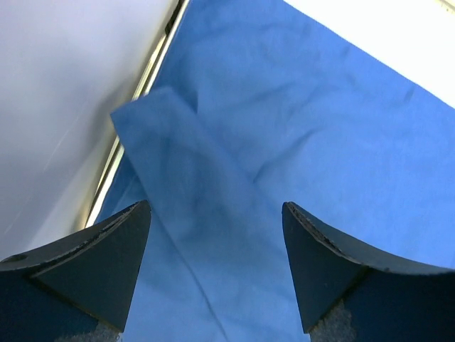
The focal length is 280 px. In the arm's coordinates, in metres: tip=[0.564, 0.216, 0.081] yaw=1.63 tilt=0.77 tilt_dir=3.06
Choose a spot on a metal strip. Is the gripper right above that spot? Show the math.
Metal strip: at (148, 75)
Where the gripper would land: (210, 188)
Gap right in the picture: about -0.041 m
Gap up in the picture: about 0.079 m
Picture right, in the arm's axes = (cos(yaw), sin(yaw)) = (cos(1.63), sin(1.63)) = (-0.059, 0.998)
Picture up, in the arm's axes = (-sin(yaw), cos(yaw)) = (-0.998, -0.059)
Move = gap right * picture right + gap up * picture up = -0.041 * (-0.059, 0.998) + 0.079 * (-0.998, -0.059) = (-0.076, -0.046) m
Target = tip + move = (0.564, 0.216) + (-0.076, -0.046) = (0.488, 0.170) m
Length of the move = sqrt((-0.076)^2 + (-0.046)^2) = 0.089 m
Lined up (within 0.02 m)? 0.089 >= 0.02, so no
